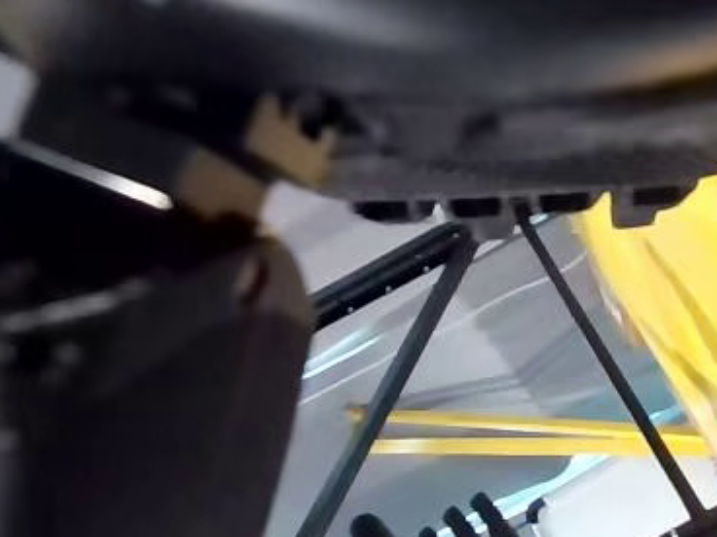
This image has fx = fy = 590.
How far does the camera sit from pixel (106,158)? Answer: Somewhere near 5.6 centimetres.
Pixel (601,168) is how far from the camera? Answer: The depth is 6.4 centimetres.
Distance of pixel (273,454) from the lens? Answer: Around 7.5 centimetres.
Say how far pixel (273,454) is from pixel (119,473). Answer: I'd say 2.3 centimetres.
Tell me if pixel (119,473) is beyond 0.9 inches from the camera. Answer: Yes
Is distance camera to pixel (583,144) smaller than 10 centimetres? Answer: Yes
